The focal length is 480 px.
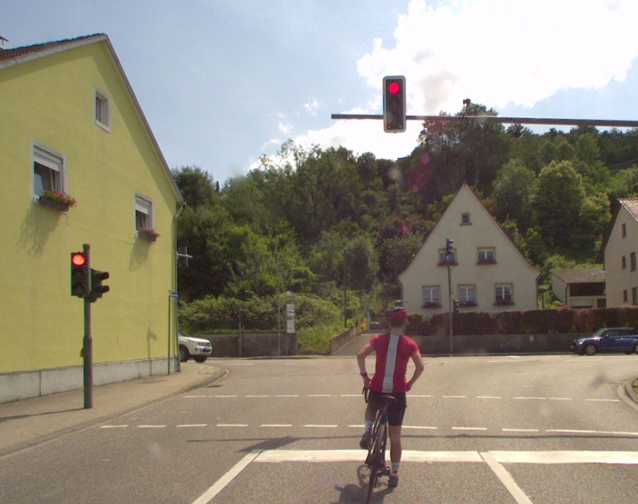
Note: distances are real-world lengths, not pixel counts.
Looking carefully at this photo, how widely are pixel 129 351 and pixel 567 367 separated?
14.1 meters

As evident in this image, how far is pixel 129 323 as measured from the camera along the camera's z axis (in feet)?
49.9

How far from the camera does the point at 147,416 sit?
888 centimetres

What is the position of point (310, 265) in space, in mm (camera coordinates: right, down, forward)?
(-675, 1556, 53650)

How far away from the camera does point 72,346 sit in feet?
41.9

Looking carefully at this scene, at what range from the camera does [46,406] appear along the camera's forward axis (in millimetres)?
10292

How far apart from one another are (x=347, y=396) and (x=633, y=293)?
113 feet

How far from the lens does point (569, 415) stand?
282 inches

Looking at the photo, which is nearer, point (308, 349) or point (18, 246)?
point (18, 246)

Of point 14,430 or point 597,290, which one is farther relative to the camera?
point 597,290

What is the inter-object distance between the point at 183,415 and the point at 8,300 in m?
5.10

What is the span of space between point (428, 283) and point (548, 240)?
137 ft

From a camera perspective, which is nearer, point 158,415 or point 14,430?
point 14,430

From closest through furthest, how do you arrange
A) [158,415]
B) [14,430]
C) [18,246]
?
1. [14,430]
2. [158,415]
3. [18,246]

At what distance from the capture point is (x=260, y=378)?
15.0 meters

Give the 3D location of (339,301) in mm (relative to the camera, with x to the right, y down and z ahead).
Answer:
(2157, 4868, 47511)

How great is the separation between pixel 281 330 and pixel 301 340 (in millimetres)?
1525

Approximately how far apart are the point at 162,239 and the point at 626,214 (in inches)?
1389

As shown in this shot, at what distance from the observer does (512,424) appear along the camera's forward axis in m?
6.66

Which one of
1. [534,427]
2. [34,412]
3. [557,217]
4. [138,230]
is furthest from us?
[557,217]

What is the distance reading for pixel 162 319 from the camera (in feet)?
56.0

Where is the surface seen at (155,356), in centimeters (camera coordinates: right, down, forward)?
(-530, 345, 1634)

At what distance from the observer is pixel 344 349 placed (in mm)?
32336
